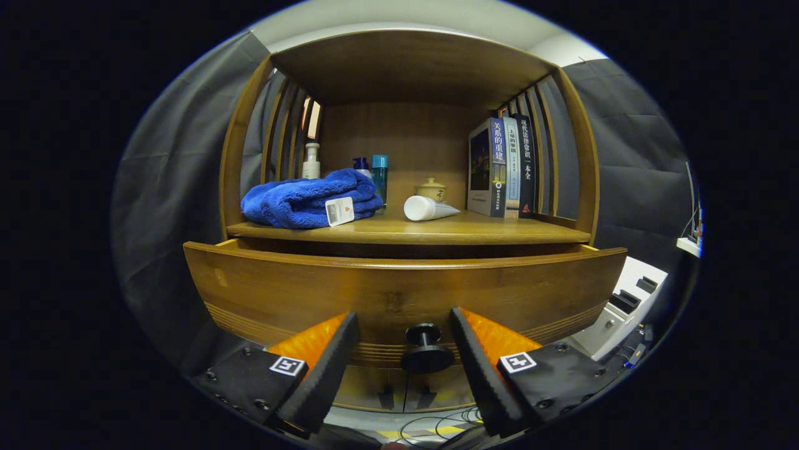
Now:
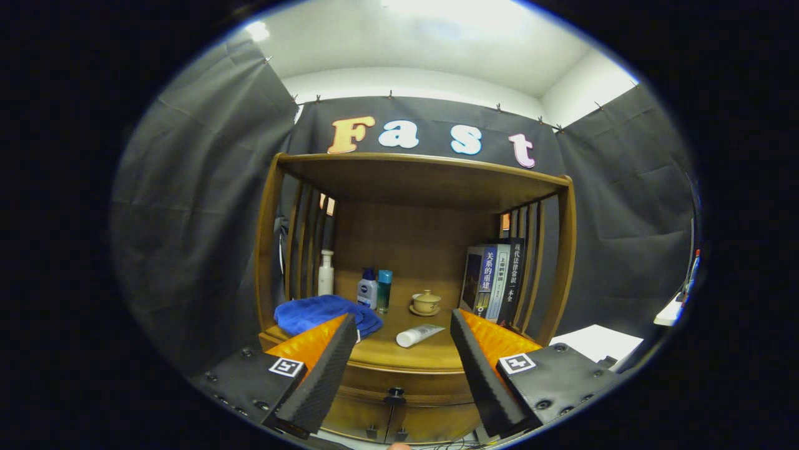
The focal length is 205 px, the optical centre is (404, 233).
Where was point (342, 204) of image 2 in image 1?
[327, 109]
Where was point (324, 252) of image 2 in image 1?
[309, 145]
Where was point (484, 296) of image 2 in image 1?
[500, 169]
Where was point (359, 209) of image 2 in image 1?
[346, 109]
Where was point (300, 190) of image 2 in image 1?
[286, 83]
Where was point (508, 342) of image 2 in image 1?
on the gripper
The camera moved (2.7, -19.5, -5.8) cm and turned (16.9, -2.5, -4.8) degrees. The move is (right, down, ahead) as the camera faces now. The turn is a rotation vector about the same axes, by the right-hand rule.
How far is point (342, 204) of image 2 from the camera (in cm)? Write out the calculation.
Same point in image 1: (327, 109)
Lens distortion: too large to triangulate
Depth by eye ≈ 70.3 cm
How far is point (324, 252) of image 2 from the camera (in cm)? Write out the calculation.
Same point in image 1: (309, 145)
Lens distortion: too large to triangulate
Depth by eye ≈ 55.6 cm
